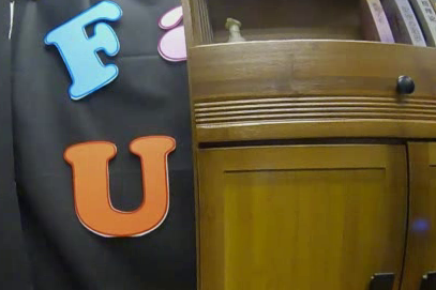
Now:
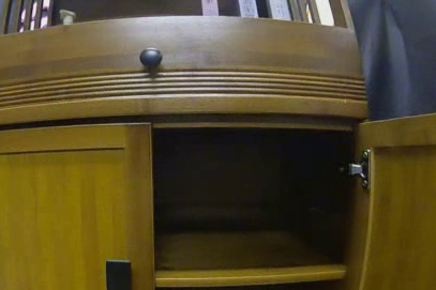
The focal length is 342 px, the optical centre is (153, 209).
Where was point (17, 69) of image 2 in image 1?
[269, 80]
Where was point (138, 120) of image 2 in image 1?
[395, 142]
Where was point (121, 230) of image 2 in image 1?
[381, 250]
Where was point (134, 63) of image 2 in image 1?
[383, 87]
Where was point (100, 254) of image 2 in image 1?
[357, 274]
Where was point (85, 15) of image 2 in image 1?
[245, 25]
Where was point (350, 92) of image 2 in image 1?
out of view
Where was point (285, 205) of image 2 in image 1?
out of view
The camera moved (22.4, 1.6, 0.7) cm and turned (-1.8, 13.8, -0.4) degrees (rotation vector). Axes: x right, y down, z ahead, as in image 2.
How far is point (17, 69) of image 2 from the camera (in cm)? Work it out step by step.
Same point in image 1: (269, 80)
Lens distortion: too large to triangulate
Estimated depth: about 38.3 cm
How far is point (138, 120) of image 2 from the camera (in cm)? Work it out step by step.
Same point in image 1: (395, 142)
Lens distortion: too large to triangulate
Estimated depth: about 38.8 cm
